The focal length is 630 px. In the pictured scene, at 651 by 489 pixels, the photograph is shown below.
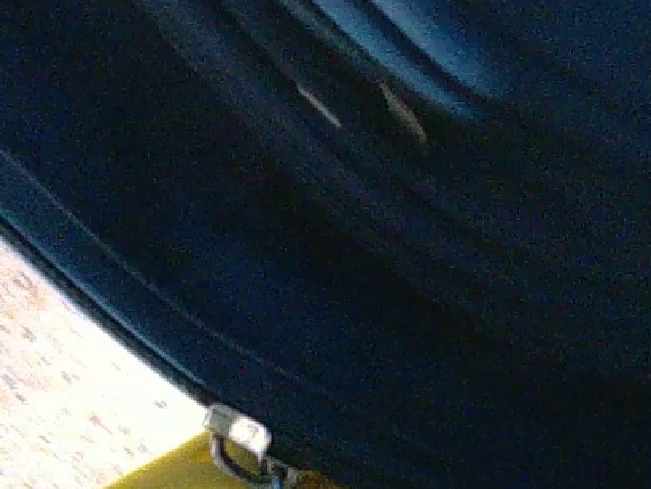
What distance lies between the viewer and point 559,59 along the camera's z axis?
0.449 feet

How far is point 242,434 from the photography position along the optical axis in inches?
3.20

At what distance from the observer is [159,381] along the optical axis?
175mm

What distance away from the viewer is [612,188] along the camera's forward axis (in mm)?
137

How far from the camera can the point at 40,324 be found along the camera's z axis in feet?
0.588

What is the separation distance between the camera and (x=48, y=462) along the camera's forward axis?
18.8cm

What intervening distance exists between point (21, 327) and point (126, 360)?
3.6cm

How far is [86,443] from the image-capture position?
0.184m

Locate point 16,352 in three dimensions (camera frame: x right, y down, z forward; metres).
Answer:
(-0.094, 0.033, 0.183)

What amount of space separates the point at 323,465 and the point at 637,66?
10.9 cm

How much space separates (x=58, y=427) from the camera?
0.185m

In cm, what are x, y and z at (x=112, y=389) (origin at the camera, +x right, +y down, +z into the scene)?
(-6.2, 4.2, 17.8)

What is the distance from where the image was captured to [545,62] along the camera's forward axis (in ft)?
0.449

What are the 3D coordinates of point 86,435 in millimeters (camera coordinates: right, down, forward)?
(-72, 58, 183)
